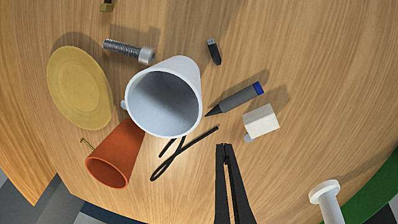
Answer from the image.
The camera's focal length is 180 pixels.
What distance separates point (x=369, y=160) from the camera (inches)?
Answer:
The depth is 11.3 in.
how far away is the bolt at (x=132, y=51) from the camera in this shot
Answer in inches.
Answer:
8.2 in or so.
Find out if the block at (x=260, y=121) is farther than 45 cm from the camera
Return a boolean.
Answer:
False
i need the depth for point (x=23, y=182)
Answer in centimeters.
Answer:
Around 40.5 cm.
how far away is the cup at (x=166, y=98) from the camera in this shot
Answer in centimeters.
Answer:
22.9 cm or so.
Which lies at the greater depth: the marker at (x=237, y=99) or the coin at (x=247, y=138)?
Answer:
That would be the coin.
